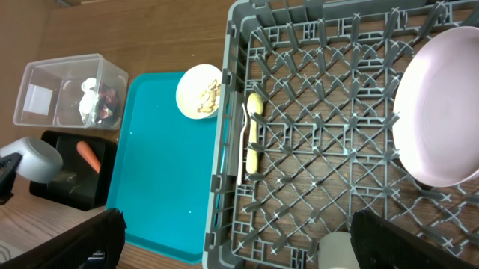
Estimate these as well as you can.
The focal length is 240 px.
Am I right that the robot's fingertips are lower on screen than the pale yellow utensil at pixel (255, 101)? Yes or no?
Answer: Yes.
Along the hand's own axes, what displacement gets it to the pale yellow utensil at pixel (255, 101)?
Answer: Right 3.2 centimetres / down 6.8 centimetres / forward 37.9 centimetres.
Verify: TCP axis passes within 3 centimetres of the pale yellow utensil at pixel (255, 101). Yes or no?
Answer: No.
